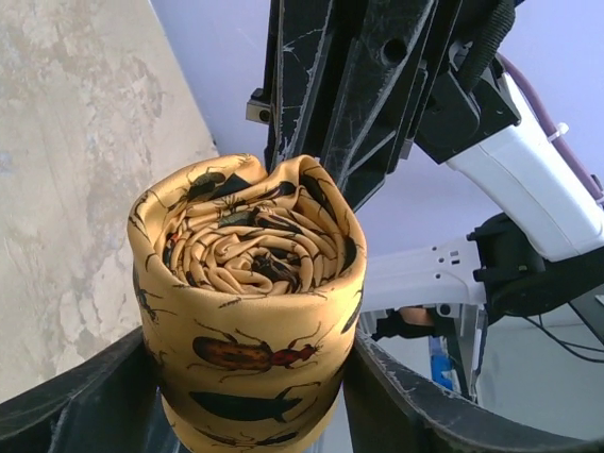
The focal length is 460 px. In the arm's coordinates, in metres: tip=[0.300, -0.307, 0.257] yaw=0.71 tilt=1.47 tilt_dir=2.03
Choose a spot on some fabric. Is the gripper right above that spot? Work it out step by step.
Fabric: at (246, 236)
Spot straight below the gripper: left of the image
Error right in the image ≈ -0.032 m, after correcting for the viewing angle (in raw pixels, the point is right of the landing spot)
Error up in the image ≈ 0.015 m
Image right, in the arm's axes = (cos(yaw), sin(yaw)) = (cos(0.71), sin(0.71)) = (0.758, 0.652)
Image up, in the arm's axes = (-sin(yaw), cos(yaw)) = (-0.652, 0.758)
Move = error right × image right + error up × image up = -0.032 × (0.758, 0.652) + 0.015 × (-0.652, 0.758) = (-0.034, -0.009) m
Goal = tip + move = (0.300, -0.307) + (-0.034, -0.009) = (0.266, -0.316) m
Length of the move = √((-0.034)² + (-0.009)²) = 0.035 m
Lined up (within 0.02 m)? 0.035 ≥ 0.02, so no
